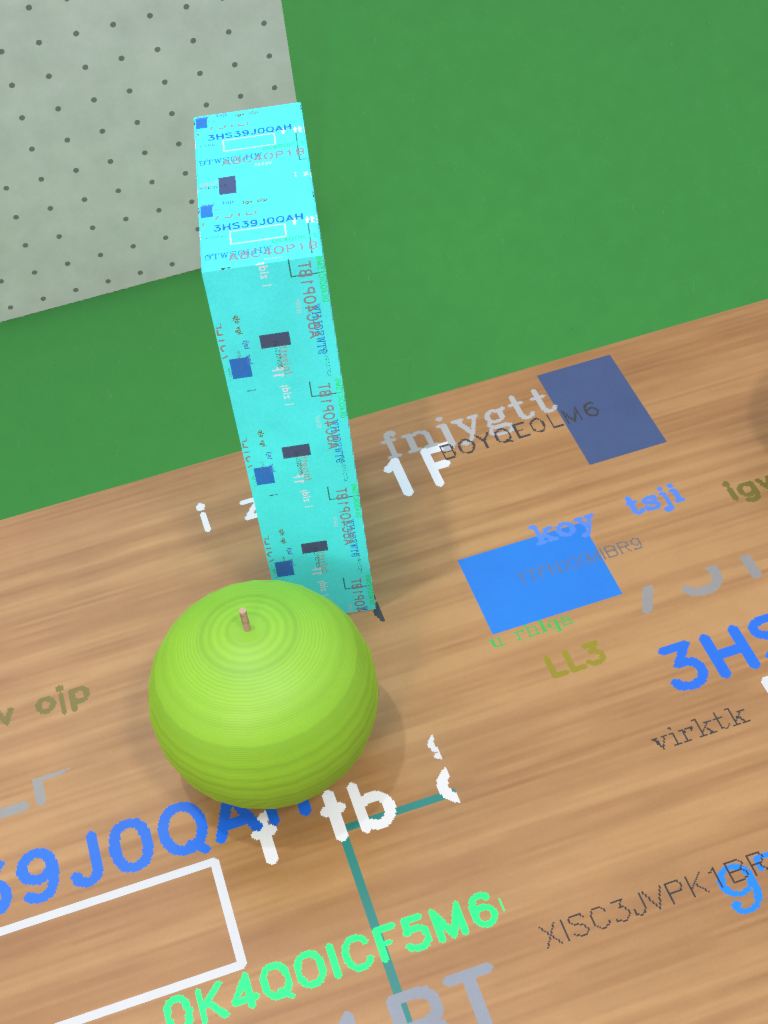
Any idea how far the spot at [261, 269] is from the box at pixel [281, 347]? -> The spot at [261, 269] and the box at pixel [281, 347] are 3.3 centimetres apart.
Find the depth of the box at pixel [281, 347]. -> The box at pixel [281, 347] lies at roughly 49.3 centimetres from the camera.
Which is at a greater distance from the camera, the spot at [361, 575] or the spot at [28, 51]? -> Comparing the spot at [28, 51] and the spot at [361, 575], the more distant object is the spot at [28, 51].
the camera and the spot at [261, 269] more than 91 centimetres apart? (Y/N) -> N.
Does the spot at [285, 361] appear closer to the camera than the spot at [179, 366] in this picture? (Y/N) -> Y.
